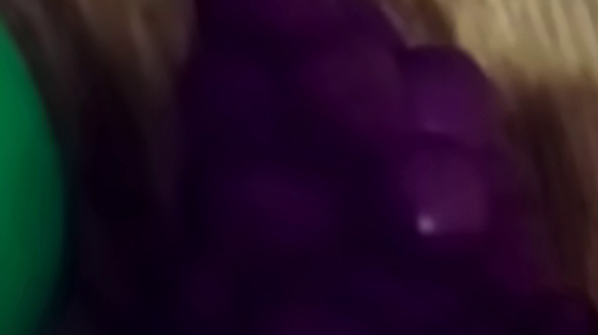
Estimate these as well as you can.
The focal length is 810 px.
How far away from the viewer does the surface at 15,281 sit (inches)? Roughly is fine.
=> about 4 inches
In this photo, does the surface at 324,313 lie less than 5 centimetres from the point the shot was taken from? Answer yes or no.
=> no
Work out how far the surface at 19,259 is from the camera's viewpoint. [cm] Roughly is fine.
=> about 10 centimetres
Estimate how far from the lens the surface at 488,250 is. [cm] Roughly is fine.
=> about 10 centimetres
